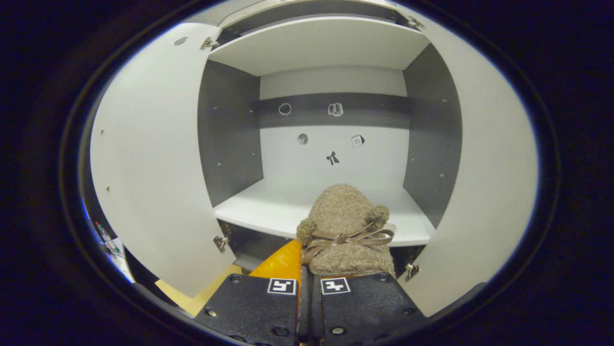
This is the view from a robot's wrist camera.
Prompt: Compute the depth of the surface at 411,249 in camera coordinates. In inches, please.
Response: about 9.5 in

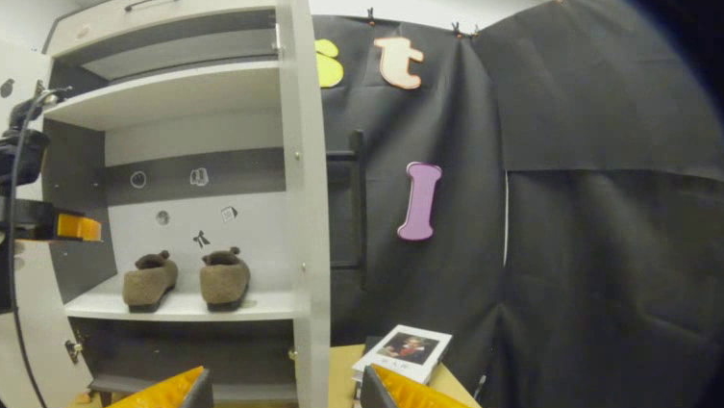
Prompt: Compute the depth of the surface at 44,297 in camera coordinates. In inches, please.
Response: about 11.3 in

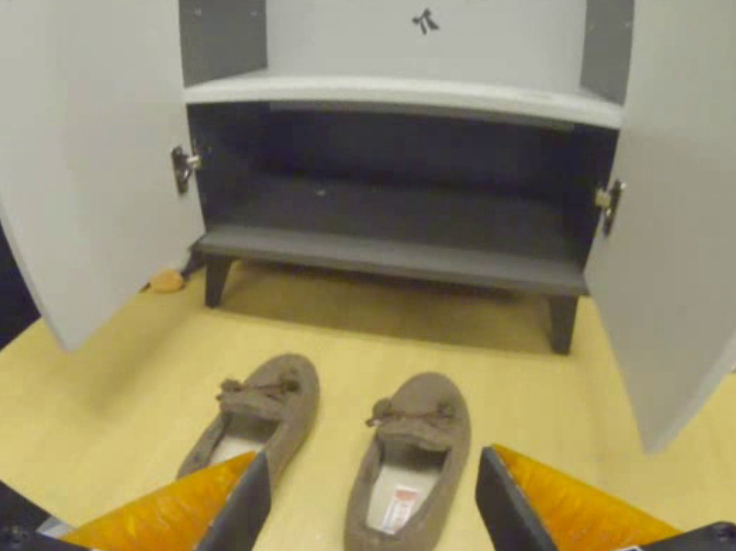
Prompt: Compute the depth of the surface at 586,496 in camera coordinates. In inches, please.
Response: about 4.0 in

